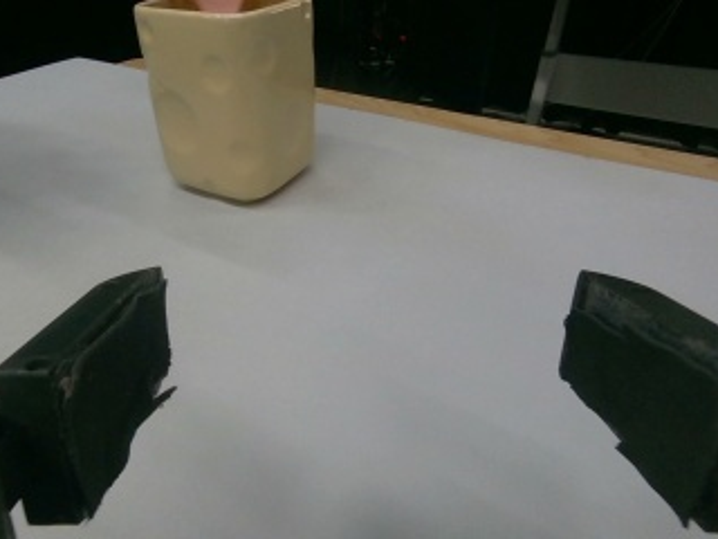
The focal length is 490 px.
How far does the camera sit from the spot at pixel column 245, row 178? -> Estimated at 28.8 cm.
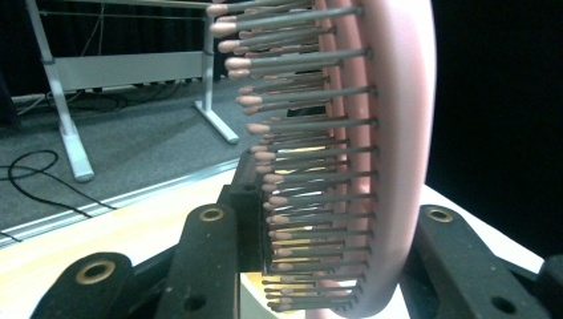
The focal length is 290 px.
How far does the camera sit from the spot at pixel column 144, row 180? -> Estimated at 131.9 cm.
